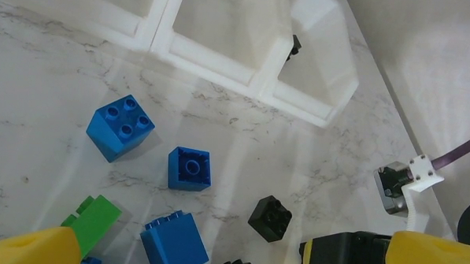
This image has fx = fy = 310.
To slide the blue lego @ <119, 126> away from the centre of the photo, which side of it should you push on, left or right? right
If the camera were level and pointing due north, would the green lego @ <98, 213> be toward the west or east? west
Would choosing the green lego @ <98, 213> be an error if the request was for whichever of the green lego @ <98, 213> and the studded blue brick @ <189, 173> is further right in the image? yes
